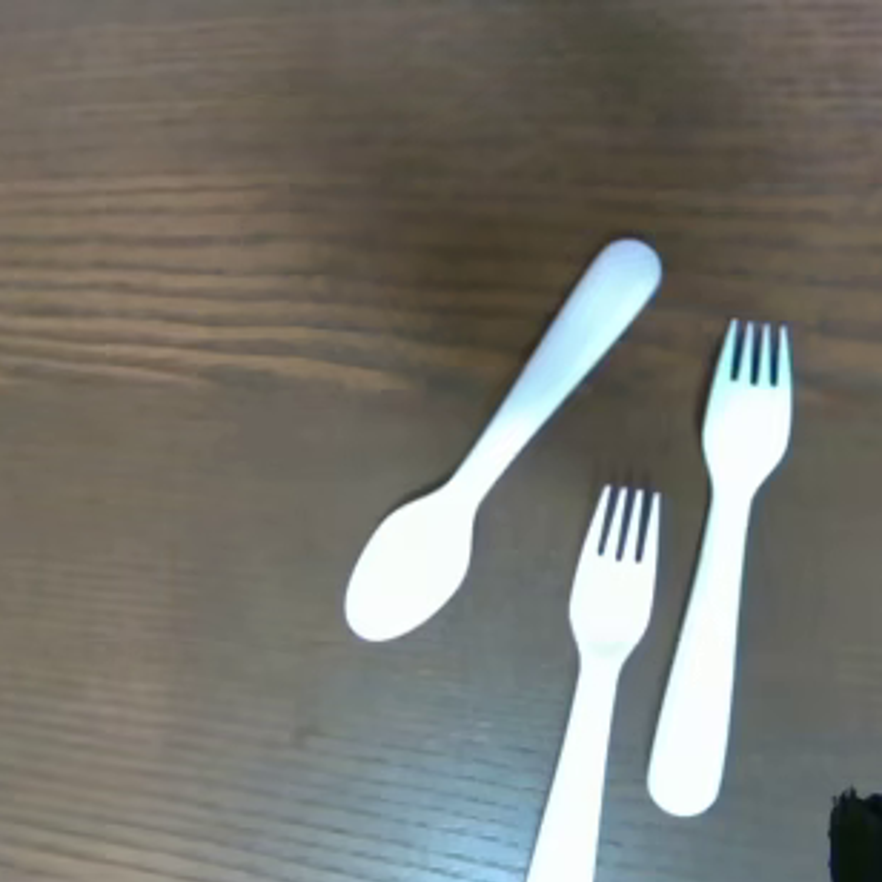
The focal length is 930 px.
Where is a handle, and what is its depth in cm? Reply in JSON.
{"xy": [697, 703], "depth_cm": 29.7}
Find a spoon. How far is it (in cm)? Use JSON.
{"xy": [416, 556], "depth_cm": 31.6}
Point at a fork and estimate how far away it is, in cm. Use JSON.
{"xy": [754, 376], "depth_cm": 30.2}
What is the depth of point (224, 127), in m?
0.347
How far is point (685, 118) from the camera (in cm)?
31.6
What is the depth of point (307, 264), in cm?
33.6
